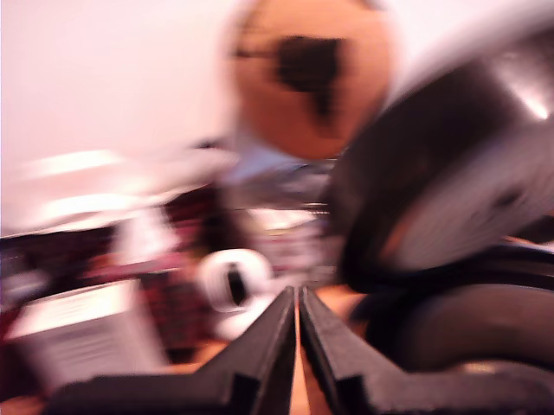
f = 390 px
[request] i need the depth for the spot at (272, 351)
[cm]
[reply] About 8.8 centimeters
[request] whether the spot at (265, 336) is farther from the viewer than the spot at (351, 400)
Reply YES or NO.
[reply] YES
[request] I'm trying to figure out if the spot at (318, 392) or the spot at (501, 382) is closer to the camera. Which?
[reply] The spot at (501, 382)
